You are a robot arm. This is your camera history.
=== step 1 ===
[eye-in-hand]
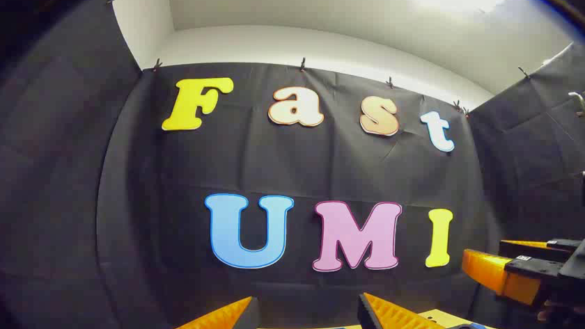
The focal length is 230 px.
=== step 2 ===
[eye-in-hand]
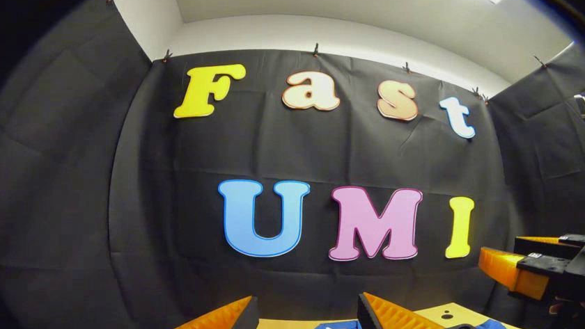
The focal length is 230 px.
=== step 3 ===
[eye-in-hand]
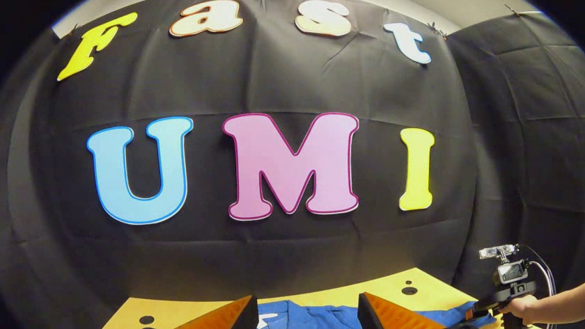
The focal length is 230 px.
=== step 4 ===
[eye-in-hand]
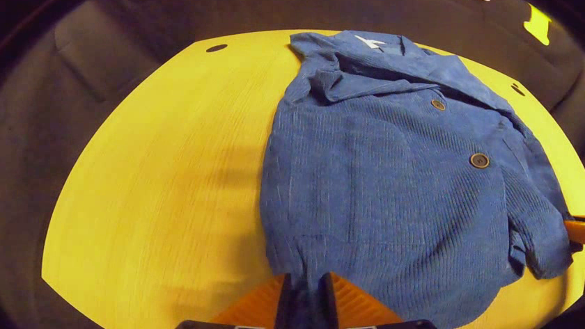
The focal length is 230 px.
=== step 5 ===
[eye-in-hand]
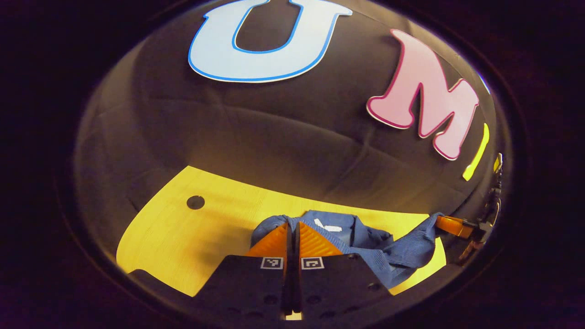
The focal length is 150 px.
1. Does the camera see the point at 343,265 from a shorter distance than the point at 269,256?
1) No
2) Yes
2
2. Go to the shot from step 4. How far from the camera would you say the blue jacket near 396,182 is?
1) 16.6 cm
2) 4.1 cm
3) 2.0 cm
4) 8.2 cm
1
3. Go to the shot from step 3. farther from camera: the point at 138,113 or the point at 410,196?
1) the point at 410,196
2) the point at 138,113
1
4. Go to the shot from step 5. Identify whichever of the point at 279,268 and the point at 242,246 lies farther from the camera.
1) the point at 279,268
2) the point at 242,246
2
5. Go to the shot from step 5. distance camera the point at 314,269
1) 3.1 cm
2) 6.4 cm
2
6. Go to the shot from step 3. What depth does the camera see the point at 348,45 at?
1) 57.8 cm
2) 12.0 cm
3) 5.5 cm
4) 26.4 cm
1
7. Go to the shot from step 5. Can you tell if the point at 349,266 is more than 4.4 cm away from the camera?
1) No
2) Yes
2
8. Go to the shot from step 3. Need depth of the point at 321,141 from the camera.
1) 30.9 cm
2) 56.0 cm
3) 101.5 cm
2
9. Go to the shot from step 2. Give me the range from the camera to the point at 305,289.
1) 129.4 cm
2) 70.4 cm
2
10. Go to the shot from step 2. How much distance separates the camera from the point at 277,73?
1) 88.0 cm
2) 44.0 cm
1
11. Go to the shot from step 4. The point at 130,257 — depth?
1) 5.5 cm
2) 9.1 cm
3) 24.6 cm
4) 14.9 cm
4
